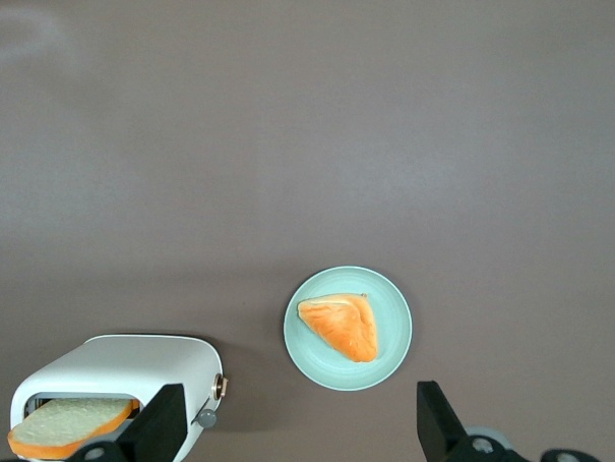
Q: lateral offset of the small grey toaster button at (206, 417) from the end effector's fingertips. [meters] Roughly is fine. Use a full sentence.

Measured left/right from the fingertips, the small grey toaster button at (206, 417) sits 0.15 meters left.

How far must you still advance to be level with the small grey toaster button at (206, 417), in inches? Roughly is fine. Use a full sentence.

The remaining forward travel before the fingers are even with the small grey toaster button at (206, 417) is 13 inches.

